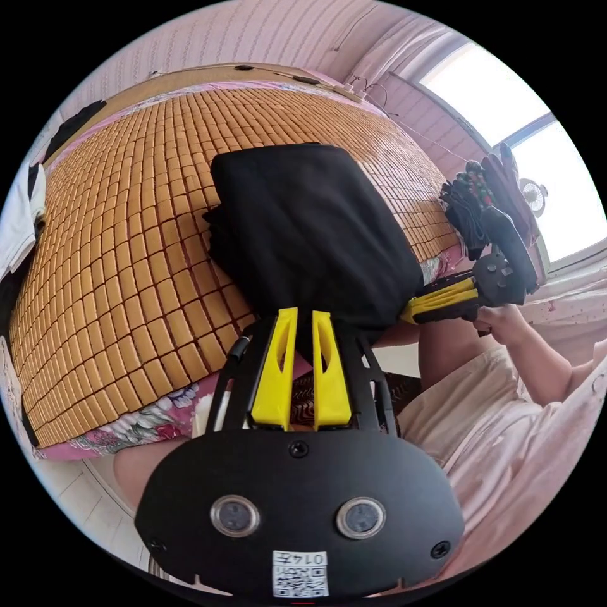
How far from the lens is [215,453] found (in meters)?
0.041

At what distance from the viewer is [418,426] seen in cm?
20.5

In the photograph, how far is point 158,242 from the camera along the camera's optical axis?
0.541 ft

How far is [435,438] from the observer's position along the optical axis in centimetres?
16.3

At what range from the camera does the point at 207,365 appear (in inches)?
6.60

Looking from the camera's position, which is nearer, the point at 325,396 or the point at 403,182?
the point at 325,396

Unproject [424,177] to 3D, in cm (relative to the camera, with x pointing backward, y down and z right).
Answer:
(-47.6, -50.7, 45.1)

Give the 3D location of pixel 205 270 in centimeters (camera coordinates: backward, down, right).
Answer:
(-18.2, -4.6, -11.6)

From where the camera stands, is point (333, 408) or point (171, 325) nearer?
point (333, 408)

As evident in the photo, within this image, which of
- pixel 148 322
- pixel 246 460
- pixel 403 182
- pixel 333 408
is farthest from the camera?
pixel 403 182

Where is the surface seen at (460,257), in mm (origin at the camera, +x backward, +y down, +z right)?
(-479, -188, 551)

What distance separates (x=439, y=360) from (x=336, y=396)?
1.024ft

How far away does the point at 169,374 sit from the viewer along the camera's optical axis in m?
0.150

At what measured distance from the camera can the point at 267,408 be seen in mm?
62

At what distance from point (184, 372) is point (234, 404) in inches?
5.63

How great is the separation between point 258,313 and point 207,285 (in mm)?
67

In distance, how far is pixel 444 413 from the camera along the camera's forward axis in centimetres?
18.3

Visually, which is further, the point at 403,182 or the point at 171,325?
the point at 403,182

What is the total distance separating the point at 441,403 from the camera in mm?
198

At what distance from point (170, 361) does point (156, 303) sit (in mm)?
66

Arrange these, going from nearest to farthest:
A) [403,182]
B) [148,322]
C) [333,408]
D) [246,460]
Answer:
[246,460] → [333,408] → [148,322] → [403,182]

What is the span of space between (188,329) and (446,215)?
745mm

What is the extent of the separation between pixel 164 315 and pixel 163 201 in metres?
0.165
